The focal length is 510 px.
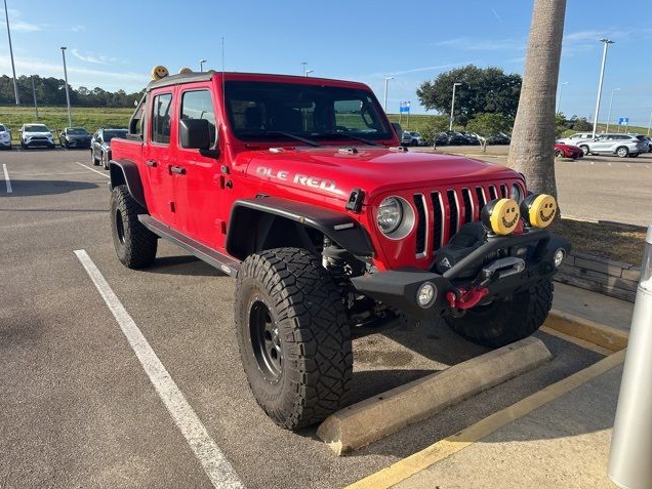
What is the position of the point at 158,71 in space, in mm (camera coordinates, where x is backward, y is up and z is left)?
(-5721, 1935, 1872)

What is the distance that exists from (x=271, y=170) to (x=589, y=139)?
1430 inches

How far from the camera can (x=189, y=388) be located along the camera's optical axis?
343 cm

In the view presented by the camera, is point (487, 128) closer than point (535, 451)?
No

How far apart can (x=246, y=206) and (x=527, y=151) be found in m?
4.77

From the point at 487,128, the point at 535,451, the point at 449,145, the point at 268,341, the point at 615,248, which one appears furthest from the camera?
the point at 449,145

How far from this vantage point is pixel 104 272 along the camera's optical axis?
5.98 meters

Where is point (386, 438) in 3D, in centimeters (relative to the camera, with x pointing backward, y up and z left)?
(-288, -109, -34)

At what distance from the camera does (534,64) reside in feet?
21.5

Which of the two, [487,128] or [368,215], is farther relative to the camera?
[487,128]

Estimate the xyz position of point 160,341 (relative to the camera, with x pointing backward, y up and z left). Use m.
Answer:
(-4.14, -0.79, 1.34)

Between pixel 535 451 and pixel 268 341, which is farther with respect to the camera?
pixel 268 341

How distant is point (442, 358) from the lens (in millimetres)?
3917

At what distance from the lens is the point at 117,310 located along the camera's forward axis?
4804mm

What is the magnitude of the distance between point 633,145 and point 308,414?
36.0 m

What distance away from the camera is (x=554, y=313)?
176 inches

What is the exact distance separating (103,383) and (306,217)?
190cm

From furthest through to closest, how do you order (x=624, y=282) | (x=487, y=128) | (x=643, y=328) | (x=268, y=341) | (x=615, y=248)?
(x=487, y=128) > (x=615, y=248) > (x=624, y=282) > (x=268, y=341) > (x=643, y=328)

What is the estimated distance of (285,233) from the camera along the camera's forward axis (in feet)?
11.9

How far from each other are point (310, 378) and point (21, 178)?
1611 cm

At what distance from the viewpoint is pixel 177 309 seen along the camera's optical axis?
484cm

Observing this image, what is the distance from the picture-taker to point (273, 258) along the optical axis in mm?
2908

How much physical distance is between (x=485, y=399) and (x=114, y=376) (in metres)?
2.52
